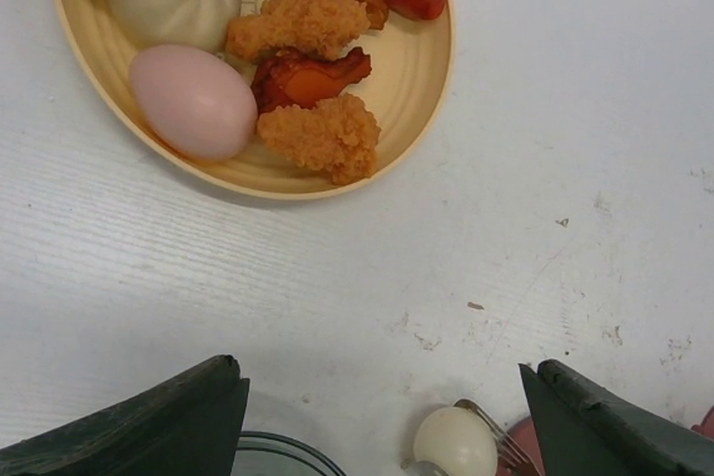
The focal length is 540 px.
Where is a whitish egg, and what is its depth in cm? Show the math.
Location: (454, 444)
Edge pixels: (422, 422), (496, 469)
Span in pixels = √((496 − 422)² + (469 − 422)²) = 88 px
Actual span ≈ 5.1 cm
Depth = focal length × actual span / span in pixels = 540 × 5.1 / 88 = 31.3 cm
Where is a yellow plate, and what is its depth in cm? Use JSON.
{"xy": [410, 49], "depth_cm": 31.9}
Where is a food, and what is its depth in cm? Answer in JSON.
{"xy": [325, 137], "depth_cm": 26.5}
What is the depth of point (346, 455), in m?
0.322
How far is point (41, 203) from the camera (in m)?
0.254
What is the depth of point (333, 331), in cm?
31.6
